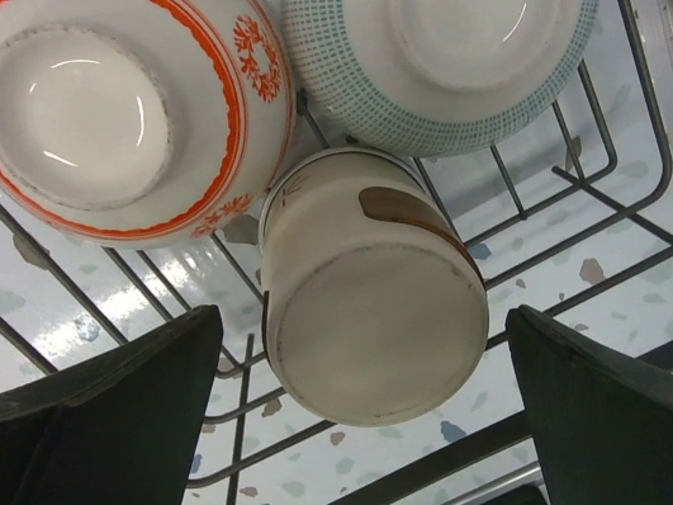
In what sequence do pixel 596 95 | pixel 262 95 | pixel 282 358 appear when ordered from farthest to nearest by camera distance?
pixel 596 95
pixel 262 95
pixel 282 358

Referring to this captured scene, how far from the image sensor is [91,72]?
0.132m

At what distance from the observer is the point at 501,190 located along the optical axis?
0.240 meters

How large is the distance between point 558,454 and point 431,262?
0.054 meters

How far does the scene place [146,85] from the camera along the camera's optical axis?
0.437 ft

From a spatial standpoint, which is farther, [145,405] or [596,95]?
[596,95]

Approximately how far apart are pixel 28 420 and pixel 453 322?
10.2 centimetres

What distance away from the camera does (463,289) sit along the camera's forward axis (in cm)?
13.5

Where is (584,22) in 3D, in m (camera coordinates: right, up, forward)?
(0.078, 0.073, 0.152)

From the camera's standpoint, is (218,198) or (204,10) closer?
(204,10)

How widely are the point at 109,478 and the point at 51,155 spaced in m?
0.092

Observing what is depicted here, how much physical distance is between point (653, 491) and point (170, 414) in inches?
3.69

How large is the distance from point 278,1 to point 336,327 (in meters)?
0.138

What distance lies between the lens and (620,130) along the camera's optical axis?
0.233 meters

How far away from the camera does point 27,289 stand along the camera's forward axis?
247mm

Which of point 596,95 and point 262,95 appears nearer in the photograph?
point 262,95

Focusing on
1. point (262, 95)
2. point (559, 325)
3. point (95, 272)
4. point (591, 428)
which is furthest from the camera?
point (95, 272)

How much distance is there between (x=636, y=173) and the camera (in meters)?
0.242

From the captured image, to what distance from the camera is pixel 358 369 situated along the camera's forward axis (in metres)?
0.143

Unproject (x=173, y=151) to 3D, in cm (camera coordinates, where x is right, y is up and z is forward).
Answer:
(-4.5, 2.8, 14.1)

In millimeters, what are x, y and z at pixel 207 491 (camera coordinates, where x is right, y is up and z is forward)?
(-79, -147, 309)

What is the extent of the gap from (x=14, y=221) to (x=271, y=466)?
0.193 metres

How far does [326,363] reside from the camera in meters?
0.142
